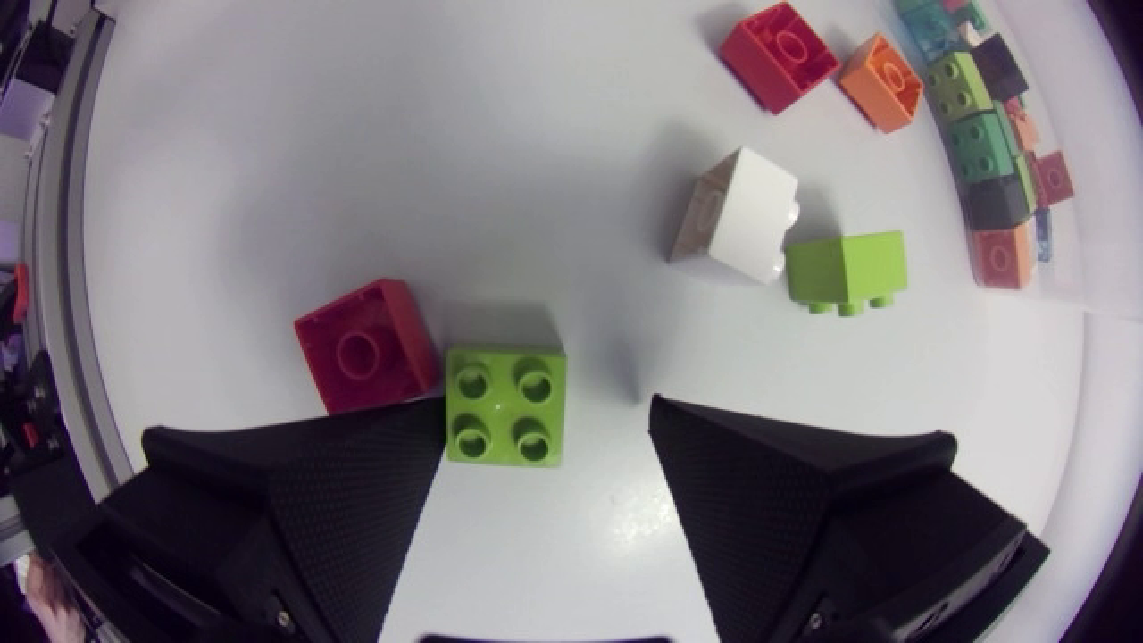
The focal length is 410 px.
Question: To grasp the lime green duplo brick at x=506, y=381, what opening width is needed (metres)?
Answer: 0.030 meters

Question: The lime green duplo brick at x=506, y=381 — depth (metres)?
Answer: 0.102 meters

